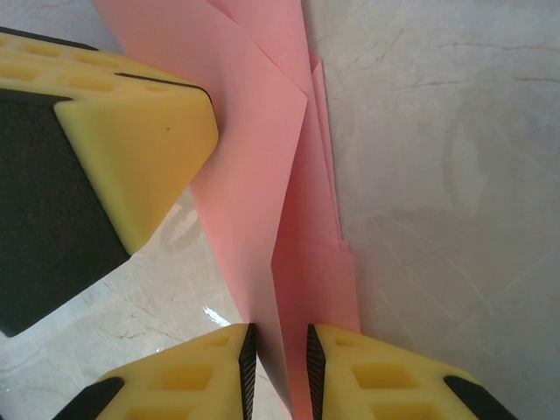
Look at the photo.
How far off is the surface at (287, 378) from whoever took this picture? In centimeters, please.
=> 10.1
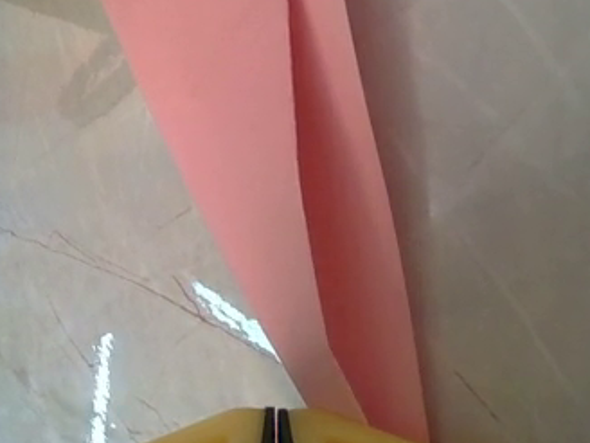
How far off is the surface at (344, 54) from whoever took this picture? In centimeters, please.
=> 7.6
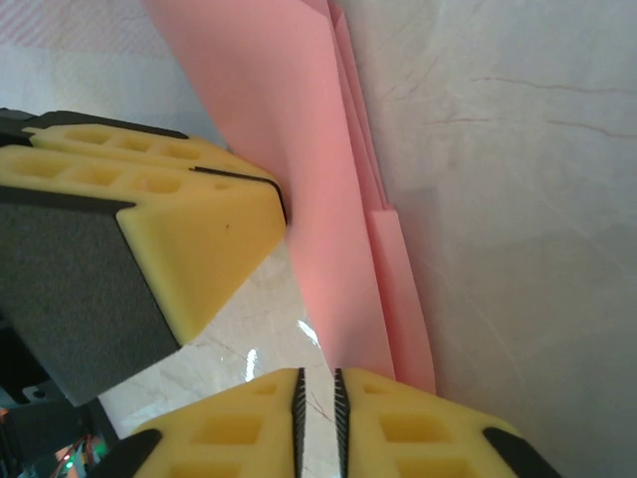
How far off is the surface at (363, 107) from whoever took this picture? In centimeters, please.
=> 8.3
